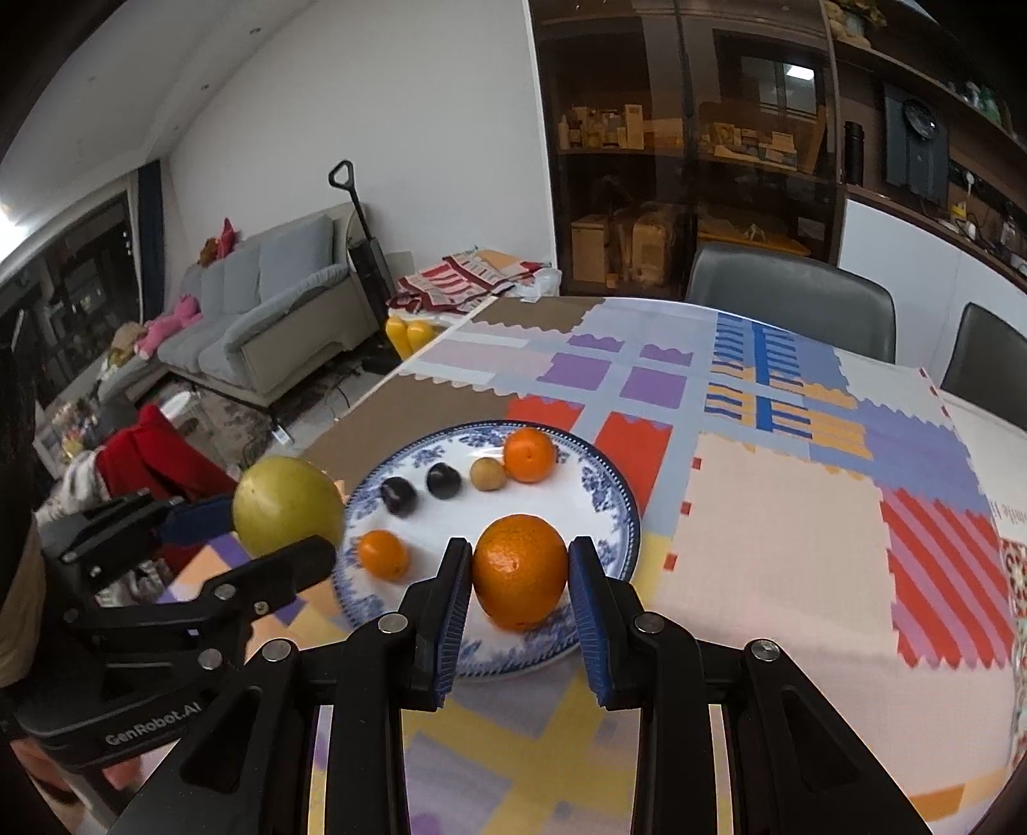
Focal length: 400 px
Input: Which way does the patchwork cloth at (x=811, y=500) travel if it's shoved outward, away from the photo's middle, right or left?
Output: right
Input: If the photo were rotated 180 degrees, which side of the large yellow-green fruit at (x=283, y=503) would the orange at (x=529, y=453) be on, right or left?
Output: left
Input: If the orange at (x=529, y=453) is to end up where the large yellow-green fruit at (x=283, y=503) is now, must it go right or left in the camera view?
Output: left
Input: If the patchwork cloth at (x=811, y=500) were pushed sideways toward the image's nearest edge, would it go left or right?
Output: right
